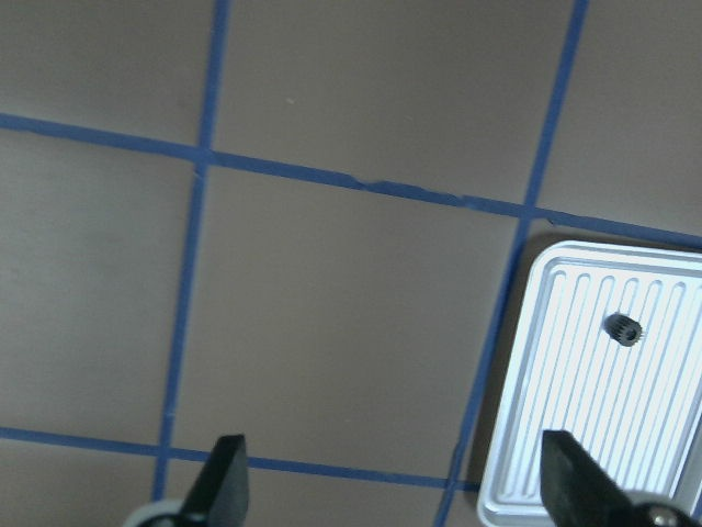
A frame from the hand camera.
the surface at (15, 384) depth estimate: 390 millimeters
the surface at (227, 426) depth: 411 millimeters
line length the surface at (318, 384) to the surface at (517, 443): 179 millimeters
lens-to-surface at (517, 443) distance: 435 millimeters
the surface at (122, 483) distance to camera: 418 millimeters
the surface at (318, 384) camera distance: 408 millimeters
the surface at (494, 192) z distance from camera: 379 millimeters
